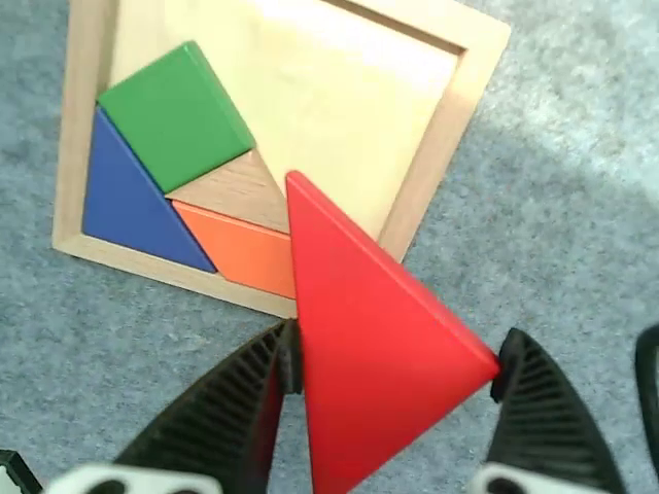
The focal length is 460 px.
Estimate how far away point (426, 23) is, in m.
0.133
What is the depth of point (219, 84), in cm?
14.4
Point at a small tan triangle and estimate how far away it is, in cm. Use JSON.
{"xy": [241, 190], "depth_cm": 15.7}
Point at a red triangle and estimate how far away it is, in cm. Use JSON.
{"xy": [392, 360], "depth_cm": 11.8}
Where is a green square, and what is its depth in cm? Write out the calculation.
Pixel: (172, 110)
Edges: (132, 147), (224, 91)
Size in the image = √((224 - 132)² + (147 - 91)²) = 108 px
Physical size ≈ 3.5 cm
Depth = focal length × physical size / size in the image = 460 × 3.5 / 108 = 14.9 cm
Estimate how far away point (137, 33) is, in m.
0.141
